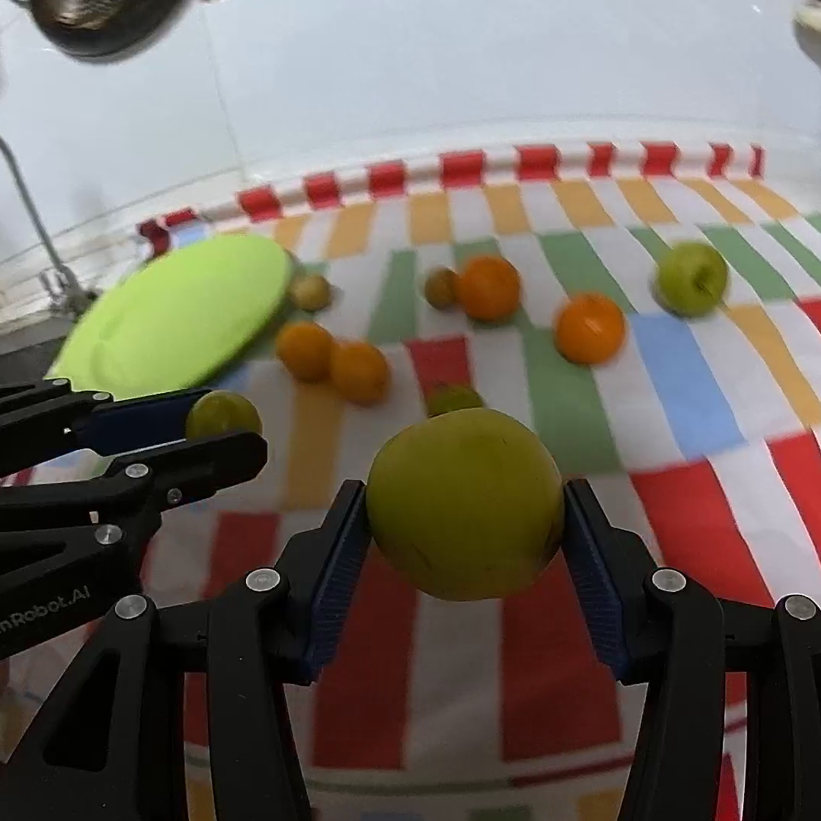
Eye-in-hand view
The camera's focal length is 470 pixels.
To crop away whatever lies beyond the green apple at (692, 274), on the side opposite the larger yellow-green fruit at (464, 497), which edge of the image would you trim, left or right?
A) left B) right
B)
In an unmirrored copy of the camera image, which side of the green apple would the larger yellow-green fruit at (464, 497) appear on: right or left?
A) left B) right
A)
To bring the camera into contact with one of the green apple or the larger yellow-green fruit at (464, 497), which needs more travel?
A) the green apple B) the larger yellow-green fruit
A)
